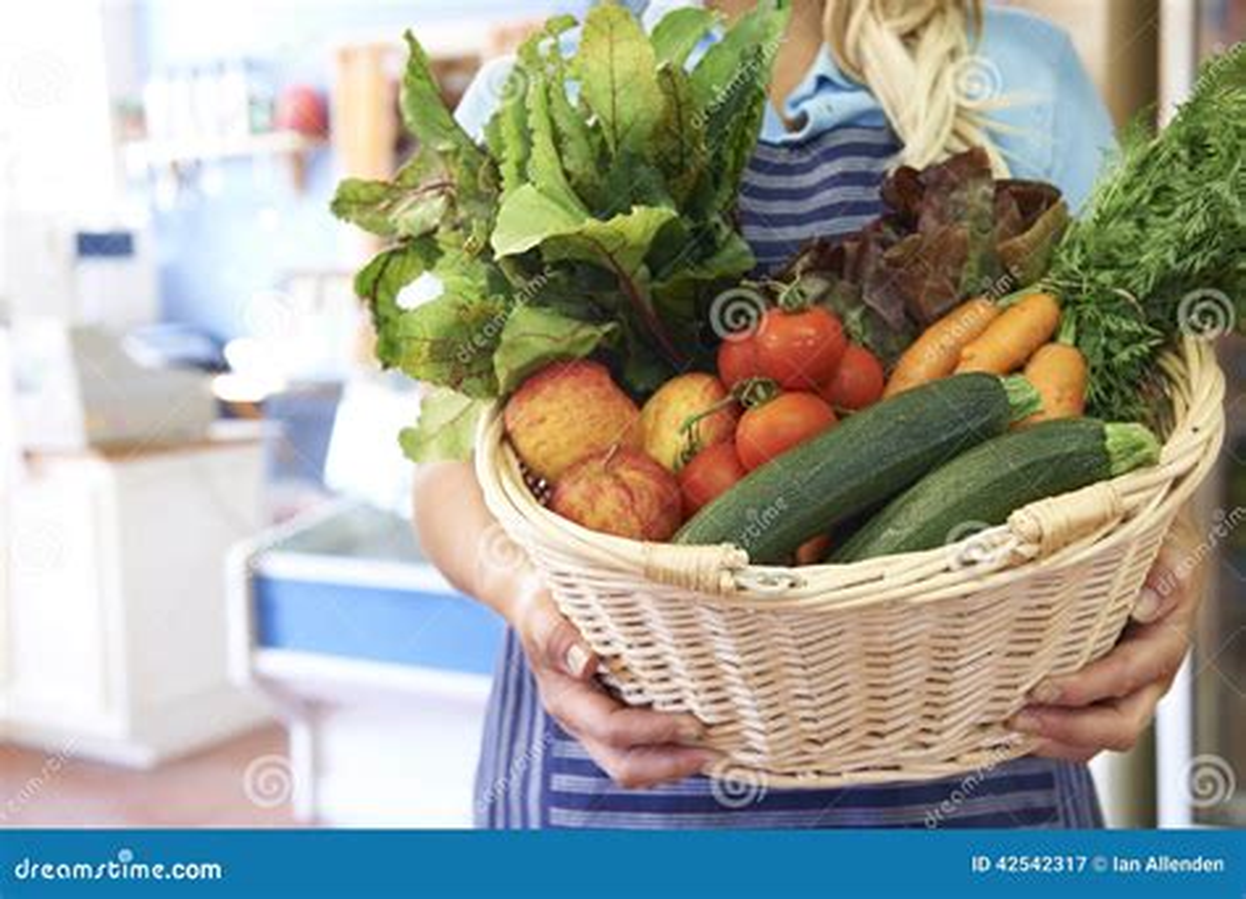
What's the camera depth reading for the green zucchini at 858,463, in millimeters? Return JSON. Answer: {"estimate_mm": 1128}
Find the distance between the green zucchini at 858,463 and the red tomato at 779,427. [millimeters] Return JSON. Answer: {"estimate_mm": 53}
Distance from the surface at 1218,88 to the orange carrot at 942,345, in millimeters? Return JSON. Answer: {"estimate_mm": 227}
